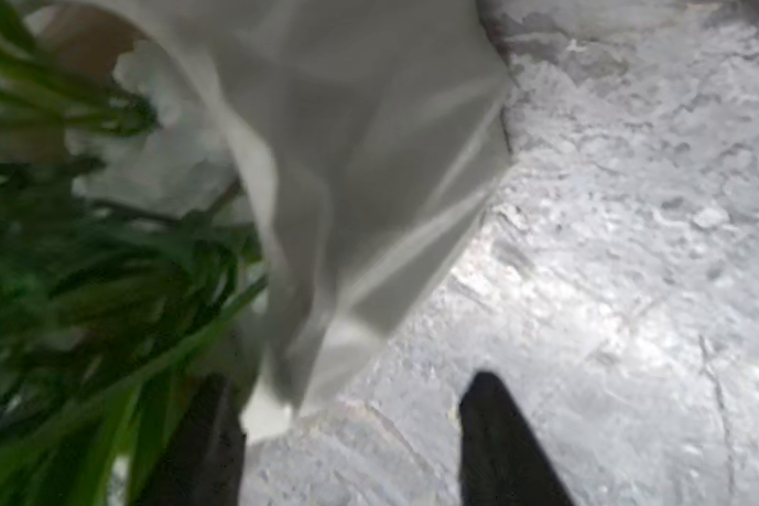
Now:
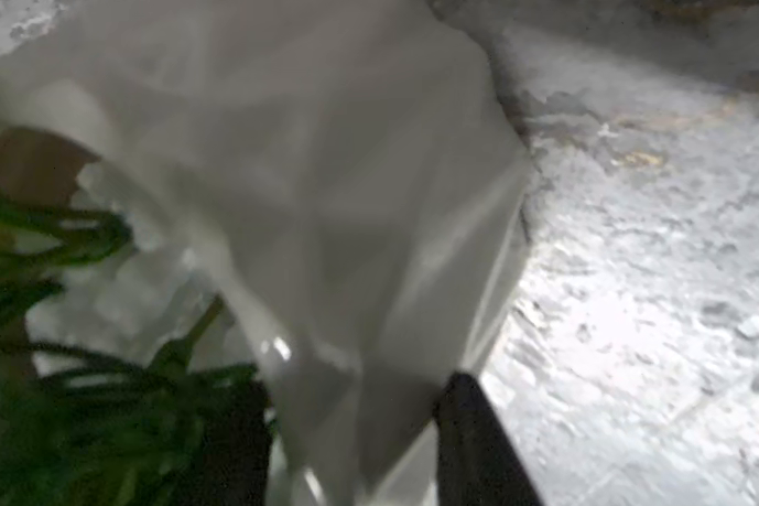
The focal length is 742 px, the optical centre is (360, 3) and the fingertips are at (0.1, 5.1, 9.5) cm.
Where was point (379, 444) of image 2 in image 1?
[340, 255]
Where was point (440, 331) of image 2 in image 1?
[401, 182]
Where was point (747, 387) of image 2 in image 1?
[704, 275]
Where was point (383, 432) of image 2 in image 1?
[352, 249]
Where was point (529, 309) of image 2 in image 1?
[512, 213]
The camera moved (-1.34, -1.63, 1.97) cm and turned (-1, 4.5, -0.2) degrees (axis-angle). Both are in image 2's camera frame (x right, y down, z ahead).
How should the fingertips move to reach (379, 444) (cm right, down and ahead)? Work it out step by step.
Match in image 1: (340, 255)
Lens distortion: small
Corrected for the turn = (340, 255) rotated by (1, -4.5, 0.2) degrees = (281, 242)
Disparity in y = 242 - 444 = -202 px
Pixels from centre = 242 - 3 = 239 px
Depth = (focal length * move down - pixels from centre * move ahead) / disparity = (742 * (-1.63) - 239 * 1.97) / (-202) = (-1209.46 - 470.83) / (-202) = -1680.29 / (-202) = 8.3 cm
Right of the camera ≈ 0.2 cm
Down from the camera ≈ 4.6 cm
Offset = (right, down, depth) - fingertips = (0.2, 4.6, 8.3) - (0.1, 5.1, 9.5) = (0.1, -0.5, -1.2) cm
Between the fingers? yes
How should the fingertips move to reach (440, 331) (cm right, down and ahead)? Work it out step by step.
Match in image 1: (401, 182)
Lens distortion: small
Corrected for the turn = (401, 182) rotated by (1, -4.5, 0.2) degrees = (342, 168)
Disparity in y = 168 - 331 = -163 px
Pixels from centre = 168 - 3 = 165 px
Depth = (focal length * move down - pixels from centre * move ahead) / disparity = (742 * (-1.63) - 165 * 1.97) / (-163) = (-1209.46 - 325.05) / (-163) = -1534.51 / (-163) = 9.4 cm
Right of the camera ≈ 1.0 cm
Down from the camera ≈ 3.9 cm
Offset = (right, down, depth) - fingertips = (1.0, 3.9, 9.4) - (0.1, 5.1, 9.5) = (0.9, -1.2, -0.1) cm
Between the fingers? maybe
